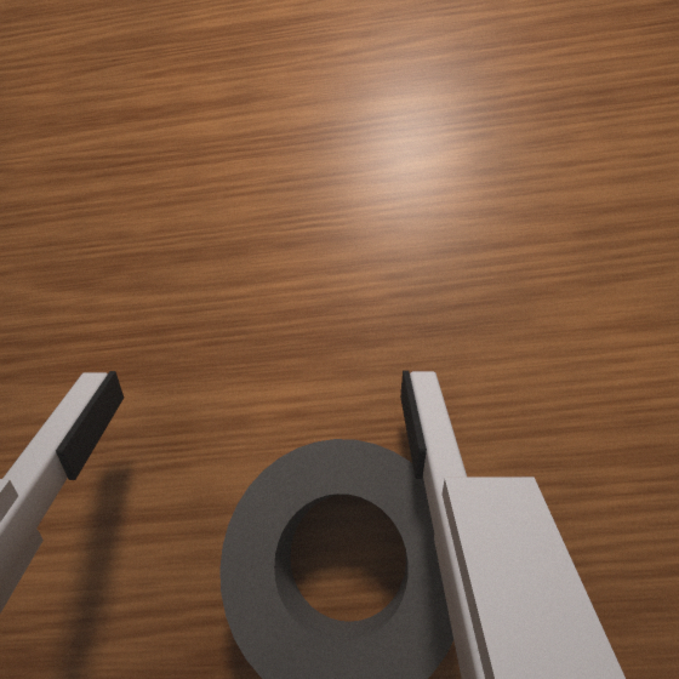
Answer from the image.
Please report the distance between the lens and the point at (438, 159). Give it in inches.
6.6 inches, roughly.

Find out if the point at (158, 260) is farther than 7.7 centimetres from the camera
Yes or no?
yes

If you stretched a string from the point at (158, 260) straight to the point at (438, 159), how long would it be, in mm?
Close to 106 millimetres.

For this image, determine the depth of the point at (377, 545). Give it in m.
About 0.129 metres.

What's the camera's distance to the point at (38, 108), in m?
That's 0.196 metres.

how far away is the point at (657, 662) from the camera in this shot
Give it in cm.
Roughly 11.4 centimetres from the viewpoint.

